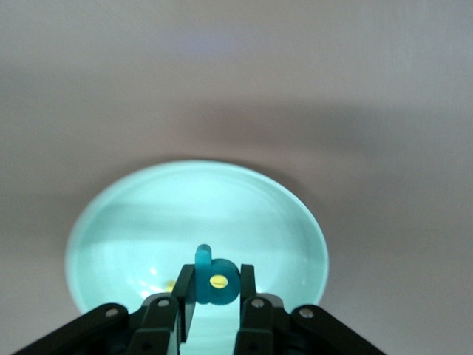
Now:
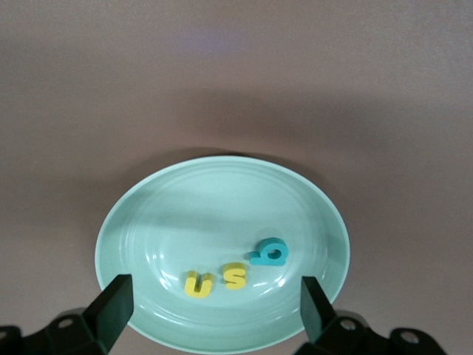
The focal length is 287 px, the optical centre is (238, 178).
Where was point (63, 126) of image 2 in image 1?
[31, 139]
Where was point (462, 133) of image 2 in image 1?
[434, 130]
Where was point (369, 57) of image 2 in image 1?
[334, 58]
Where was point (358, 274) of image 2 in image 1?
[341, 278]
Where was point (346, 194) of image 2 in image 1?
[323, 196]
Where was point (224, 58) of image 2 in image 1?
[187, 64]
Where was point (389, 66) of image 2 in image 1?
[355, 66]
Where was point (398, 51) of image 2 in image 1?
[362, 51]
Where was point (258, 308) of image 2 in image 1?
hidden
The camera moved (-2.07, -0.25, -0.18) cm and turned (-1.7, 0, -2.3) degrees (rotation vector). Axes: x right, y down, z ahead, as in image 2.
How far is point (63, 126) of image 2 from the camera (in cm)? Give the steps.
In image 1: (31, 139)
Lens distortion: small
Corrected for the turn = (31, 139) rotated by (1.7, 0, 2.3) degrees = (32, 122)
Disparity in x = 32 − 63 = -31 px
Pixels from centre = 32 − 238 = -206 px
Depth = (focal length × move right − pixels from centre × move ahead) ÷ disparity = (287 × (-2.07) − (-206) × (-0.18)) ÷ (-31) = (-594.09 − 37.08) ÷ (-31) = -631.17 ÷ (-31) = 20.4 cm
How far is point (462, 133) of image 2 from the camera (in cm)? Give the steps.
In image 1: (434, 130)
Lens distortion: small
Corrected for the turn = (434, 130) rotated by (1.7, 0, 2.3) degrees = (437, 129)
Disparity in x = 437 − 462 = -25 px
Pixels from centre = 437 − 238 = 199 px
Depth = (focal length × move right − pixels from centre × move ahead) ÷ disparity = (287 × (-2.07) − 199 × (-0.18)) ÷ (-25) = (-594.09 − (-35.82)) ÷ (-25) = -558.27 ÷ (-25) = 22.3 cm
